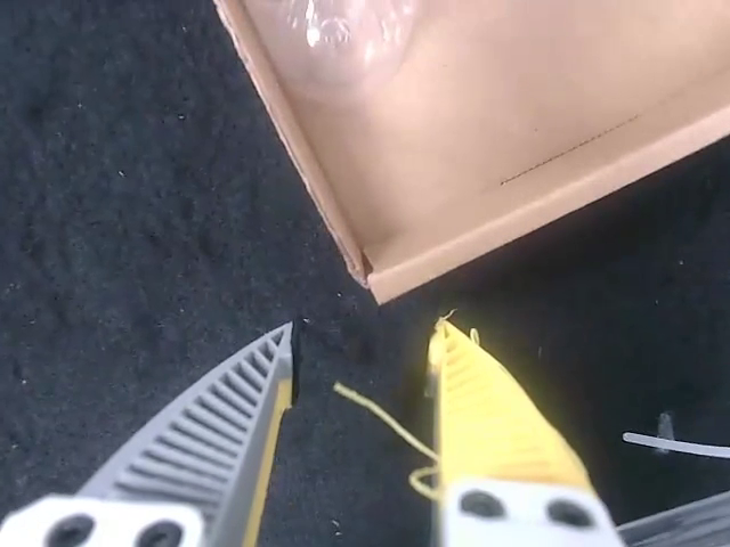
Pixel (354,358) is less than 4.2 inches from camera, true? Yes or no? no
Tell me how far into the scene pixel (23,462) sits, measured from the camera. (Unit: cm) Around 17.3 centimeters.
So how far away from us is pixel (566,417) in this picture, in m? Close to 0.172 meters.
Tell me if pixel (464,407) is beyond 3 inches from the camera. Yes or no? yes
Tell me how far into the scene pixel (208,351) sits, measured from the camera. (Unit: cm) 16.9 centimeters from the camera.
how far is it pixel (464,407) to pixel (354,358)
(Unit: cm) Roughly 7.2 centimeters in a straight line.
